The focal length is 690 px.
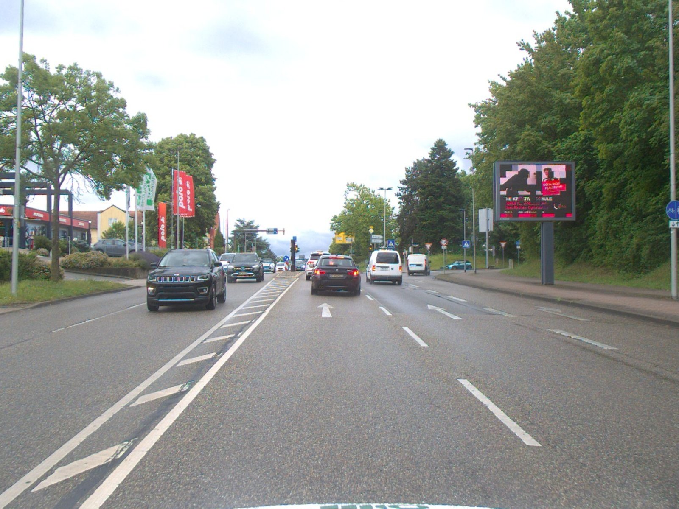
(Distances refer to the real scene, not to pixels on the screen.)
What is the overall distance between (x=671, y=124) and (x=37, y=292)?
78.2 feet

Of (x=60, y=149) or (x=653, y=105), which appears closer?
(x=60, y=149)

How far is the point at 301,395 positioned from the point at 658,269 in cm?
2940

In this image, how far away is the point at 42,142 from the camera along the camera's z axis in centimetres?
2683

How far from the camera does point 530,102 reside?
42.6 metres

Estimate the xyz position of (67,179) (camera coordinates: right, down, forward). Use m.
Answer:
(-10.95, -2.90, 27.60)

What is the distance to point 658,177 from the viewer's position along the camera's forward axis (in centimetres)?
3300

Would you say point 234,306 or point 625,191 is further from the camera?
point 625,191

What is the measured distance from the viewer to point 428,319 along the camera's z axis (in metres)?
16.5

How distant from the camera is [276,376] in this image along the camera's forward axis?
28.0 feet

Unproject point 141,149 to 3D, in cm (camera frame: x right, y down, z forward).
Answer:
(-768, -385, 2649)

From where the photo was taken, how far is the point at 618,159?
31.4m

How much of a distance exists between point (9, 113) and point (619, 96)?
2551cm

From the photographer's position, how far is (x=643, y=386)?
8362mm

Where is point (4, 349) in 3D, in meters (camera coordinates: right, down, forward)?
(-5.75, 1.55, 11.78)

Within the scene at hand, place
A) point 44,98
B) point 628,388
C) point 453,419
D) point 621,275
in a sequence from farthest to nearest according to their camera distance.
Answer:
point 621,275 > point 44,98 > point 628,388 > point 453,419

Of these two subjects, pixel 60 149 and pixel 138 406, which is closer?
pixel 138 406

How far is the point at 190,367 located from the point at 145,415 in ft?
8.85

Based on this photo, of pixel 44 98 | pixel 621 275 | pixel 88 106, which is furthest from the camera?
pixel 621 275

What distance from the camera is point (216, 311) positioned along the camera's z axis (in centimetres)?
1856

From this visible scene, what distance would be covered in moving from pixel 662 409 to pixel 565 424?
1.35 metres

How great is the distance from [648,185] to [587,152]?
9086 mm

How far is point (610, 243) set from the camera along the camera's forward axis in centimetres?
3596
